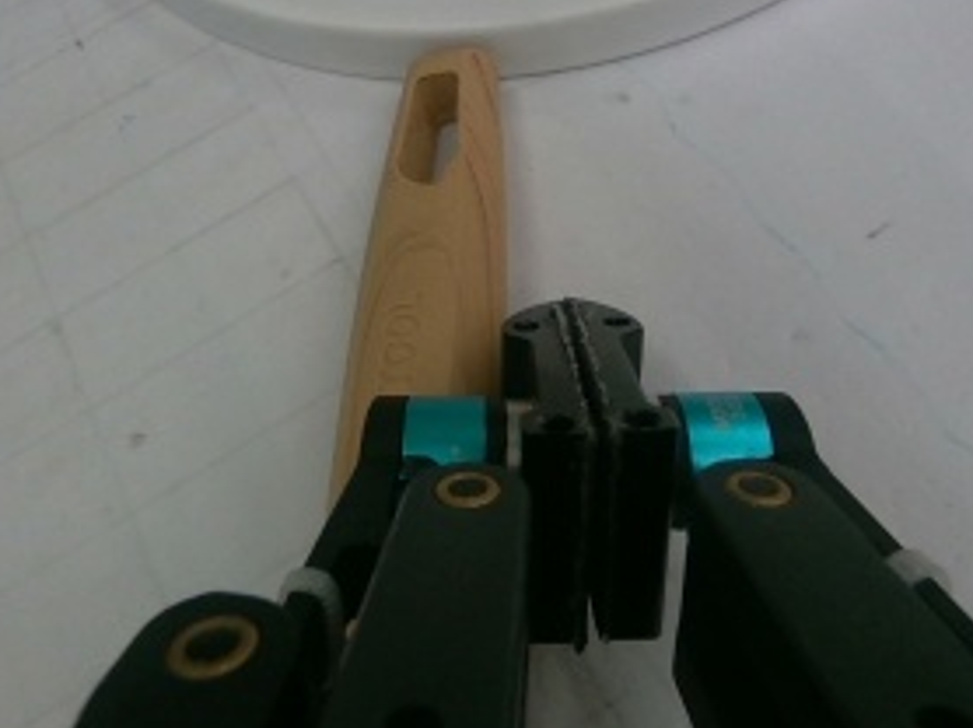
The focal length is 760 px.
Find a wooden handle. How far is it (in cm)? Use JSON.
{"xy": [432, 295], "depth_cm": 9.3}
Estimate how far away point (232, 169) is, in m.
0.134
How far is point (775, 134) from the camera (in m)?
0.121
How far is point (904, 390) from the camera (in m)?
0.102
